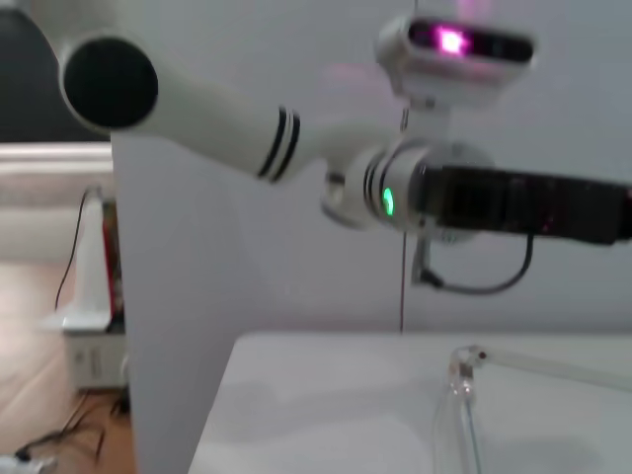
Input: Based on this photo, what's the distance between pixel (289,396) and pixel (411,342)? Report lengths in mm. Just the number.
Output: 189
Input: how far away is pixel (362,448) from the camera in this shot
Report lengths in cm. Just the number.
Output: 52.1
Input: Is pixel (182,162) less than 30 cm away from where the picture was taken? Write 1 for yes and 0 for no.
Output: 0
